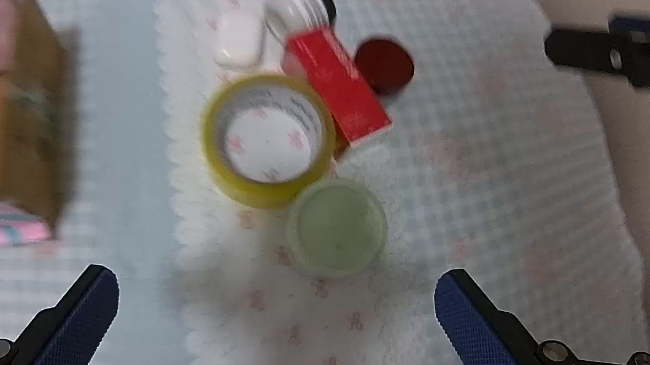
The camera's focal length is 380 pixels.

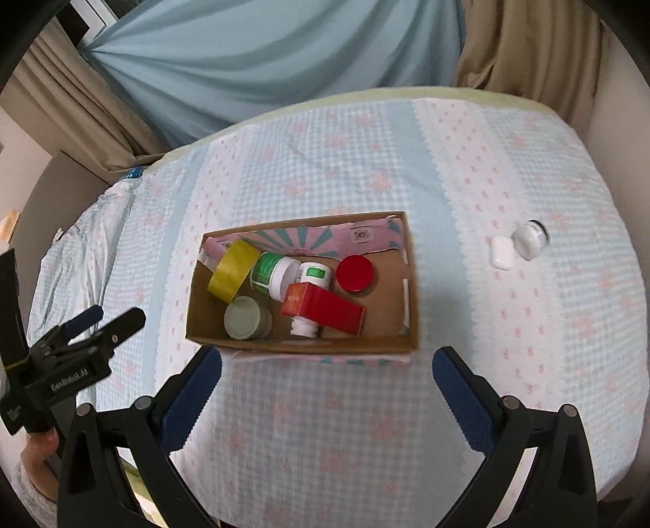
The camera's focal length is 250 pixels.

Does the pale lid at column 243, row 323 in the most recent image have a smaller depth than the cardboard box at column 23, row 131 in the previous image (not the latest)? No.
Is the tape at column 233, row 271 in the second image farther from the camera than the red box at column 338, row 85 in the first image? Yes.
